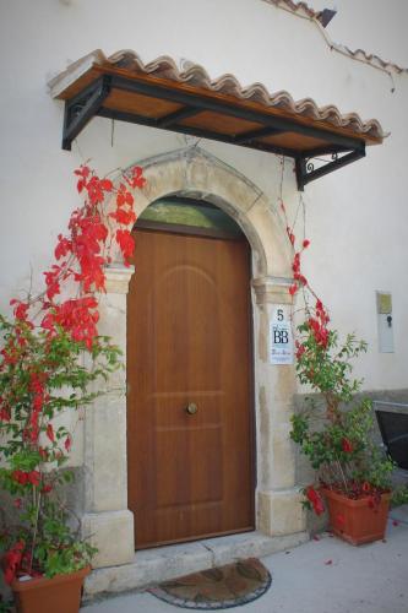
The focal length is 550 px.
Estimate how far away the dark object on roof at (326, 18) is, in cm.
510.2
